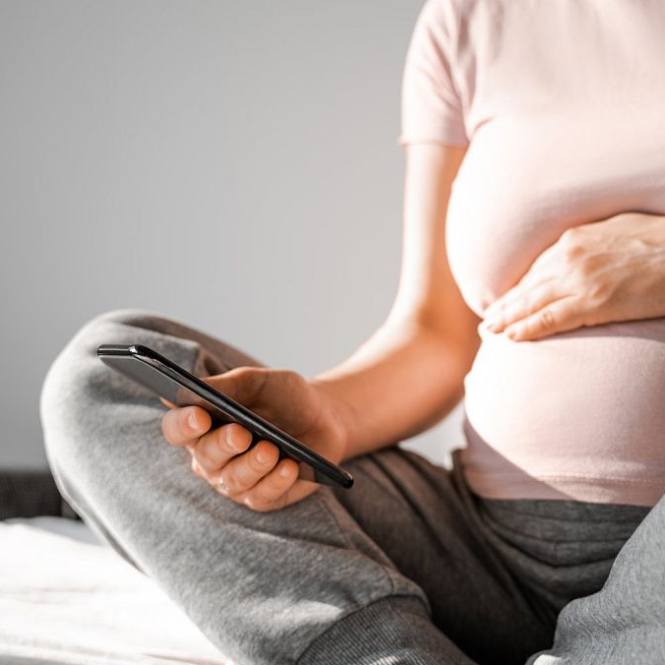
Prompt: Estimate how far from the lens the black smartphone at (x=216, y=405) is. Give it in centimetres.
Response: Estimated at 82.8 cm.

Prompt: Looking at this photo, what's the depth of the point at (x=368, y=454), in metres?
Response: Maybe 1.056 m.

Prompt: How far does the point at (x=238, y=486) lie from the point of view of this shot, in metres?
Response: About 0.891 m from the camera.

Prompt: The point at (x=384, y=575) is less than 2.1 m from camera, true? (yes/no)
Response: yes

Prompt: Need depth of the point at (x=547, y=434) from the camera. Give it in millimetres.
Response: It's roughly 938 mm from the lens.

